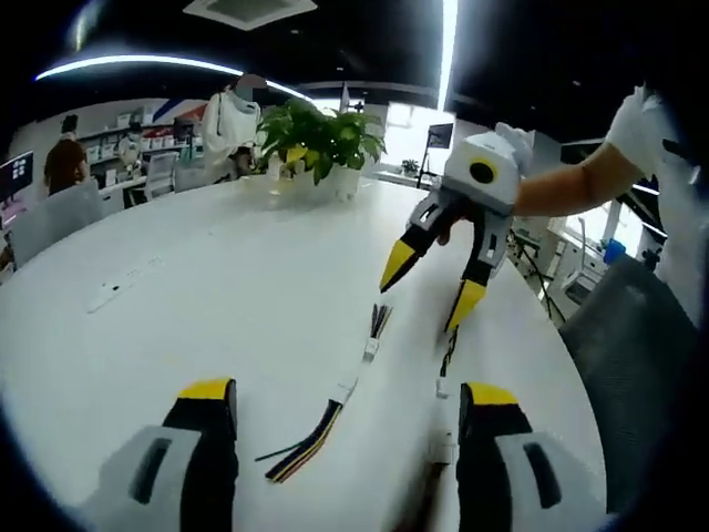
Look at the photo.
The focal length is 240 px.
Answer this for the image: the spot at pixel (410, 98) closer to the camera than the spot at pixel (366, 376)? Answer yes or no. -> No
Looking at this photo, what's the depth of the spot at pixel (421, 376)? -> 17.2 centimeters from the camera.
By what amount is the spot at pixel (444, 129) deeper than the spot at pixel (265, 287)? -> Approximately 207.1 centimeters.
